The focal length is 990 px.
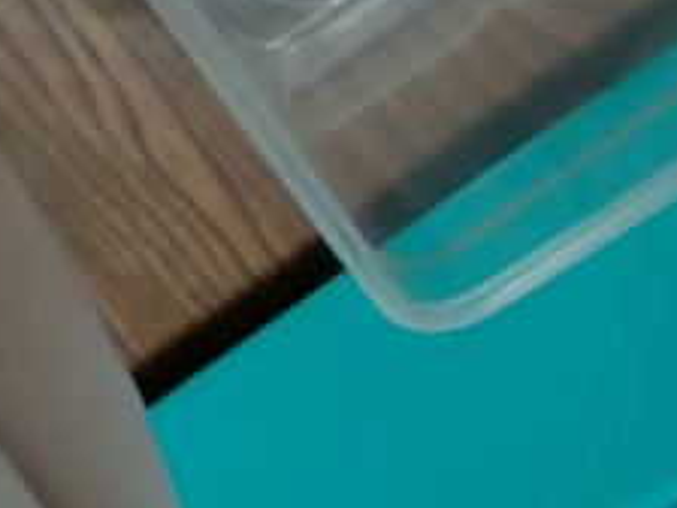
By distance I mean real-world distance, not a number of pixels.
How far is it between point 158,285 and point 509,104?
4.67 inches

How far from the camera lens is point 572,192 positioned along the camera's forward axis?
20.0 cm

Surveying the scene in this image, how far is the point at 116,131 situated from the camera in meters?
0.256

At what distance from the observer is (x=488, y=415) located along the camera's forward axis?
1.311ft

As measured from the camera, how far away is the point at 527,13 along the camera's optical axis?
29.3cm

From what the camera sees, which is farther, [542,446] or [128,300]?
[542,446]

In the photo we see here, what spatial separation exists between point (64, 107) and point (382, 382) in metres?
0.164

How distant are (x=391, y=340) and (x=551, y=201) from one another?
0.503 ft

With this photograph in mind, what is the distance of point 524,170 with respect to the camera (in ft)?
1.001

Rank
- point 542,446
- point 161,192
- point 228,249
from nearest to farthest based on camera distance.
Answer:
point 161,192
point 228,249
point 542,446

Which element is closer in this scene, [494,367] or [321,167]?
[321,167]

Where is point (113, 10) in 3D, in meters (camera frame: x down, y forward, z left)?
(-0.058, 0.236, 0.055)

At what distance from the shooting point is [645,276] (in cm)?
38.7

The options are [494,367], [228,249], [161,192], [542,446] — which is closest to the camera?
[161,192]

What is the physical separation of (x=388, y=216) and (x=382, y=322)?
1.72 inches

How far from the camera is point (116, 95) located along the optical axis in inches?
9.84

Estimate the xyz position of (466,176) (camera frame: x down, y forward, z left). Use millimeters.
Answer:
(-23, 310, -37)

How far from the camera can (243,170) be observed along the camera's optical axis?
0.281 m

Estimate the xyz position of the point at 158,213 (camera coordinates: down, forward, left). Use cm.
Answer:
(-1.1, 27.7, 5.2)

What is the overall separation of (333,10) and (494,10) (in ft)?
0.151

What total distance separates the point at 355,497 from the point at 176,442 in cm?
9.5

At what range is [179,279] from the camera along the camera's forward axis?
0.293 metres
